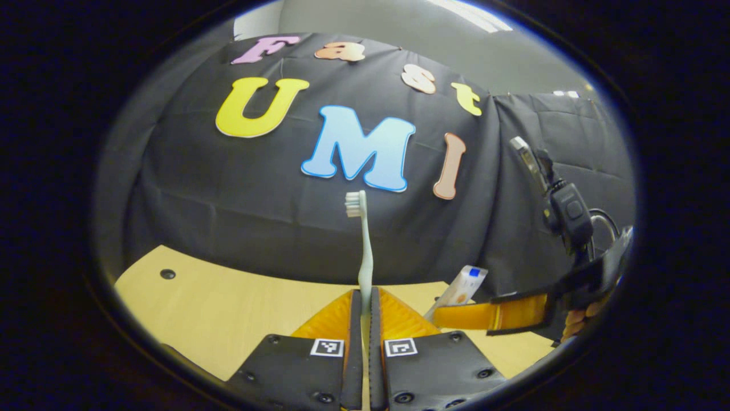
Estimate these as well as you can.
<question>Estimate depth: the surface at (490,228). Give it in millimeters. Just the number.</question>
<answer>940</answer>
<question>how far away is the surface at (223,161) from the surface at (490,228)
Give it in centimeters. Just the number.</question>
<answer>142.3</answer>
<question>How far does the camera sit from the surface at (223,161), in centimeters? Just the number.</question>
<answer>51.6</answer>
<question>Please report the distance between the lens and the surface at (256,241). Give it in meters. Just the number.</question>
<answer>0.609</answer>
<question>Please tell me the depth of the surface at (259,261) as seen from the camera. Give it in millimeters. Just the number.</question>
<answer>620</answer>
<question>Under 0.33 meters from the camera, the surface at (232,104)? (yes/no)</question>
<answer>No.</answer>
